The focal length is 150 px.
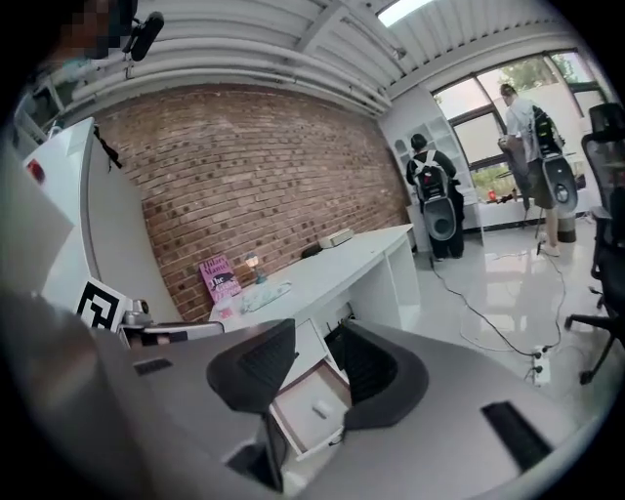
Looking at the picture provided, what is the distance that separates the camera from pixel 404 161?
209.4 centimetres

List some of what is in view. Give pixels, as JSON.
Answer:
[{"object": "drawer", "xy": [305, 444]}]

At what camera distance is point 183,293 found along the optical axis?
0.64m

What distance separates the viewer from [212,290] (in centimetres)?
68.0

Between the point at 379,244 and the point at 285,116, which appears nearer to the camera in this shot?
the point at 379,244

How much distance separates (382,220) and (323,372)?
68.80 inches

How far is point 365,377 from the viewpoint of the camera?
0.07 m

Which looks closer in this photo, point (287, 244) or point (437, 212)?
point (287, 244)

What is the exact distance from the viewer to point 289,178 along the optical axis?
43.38 inches

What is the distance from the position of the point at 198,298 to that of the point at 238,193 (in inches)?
27.18

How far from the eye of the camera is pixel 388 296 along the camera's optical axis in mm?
825

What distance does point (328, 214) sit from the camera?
1291mm

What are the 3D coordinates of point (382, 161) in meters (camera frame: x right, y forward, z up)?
(1.032, 2.041, 1.382)

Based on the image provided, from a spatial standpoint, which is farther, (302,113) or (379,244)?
(302,113)

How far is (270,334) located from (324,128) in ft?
6.36

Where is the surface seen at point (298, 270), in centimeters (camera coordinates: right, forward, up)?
(-10.5, 81.5, -11.9)

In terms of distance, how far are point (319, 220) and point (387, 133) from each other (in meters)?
2.51

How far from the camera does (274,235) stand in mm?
998
